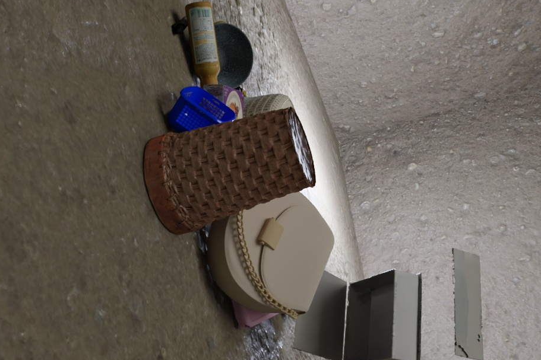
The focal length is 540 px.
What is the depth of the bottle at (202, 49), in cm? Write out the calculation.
Endpoints: (197, 1), (209, 85)
Real span ≈ 16.6 cm
Apparent span = √((209 − 197)² + (85 − 1)²) = 85 px
Distance = focal length × real span / apparent span = 540 × 16.6 / 85 = 105.5 cm
